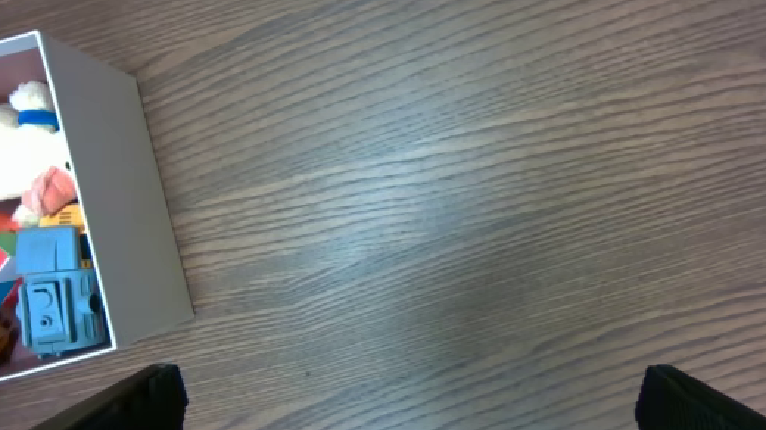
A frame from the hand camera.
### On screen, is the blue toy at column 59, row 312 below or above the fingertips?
above

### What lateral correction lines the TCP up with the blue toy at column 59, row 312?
left: 21.4 cm

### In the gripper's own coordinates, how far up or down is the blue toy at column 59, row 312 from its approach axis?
down: 10.4 cm

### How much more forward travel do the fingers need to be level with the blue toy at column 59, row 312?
16.8 cm

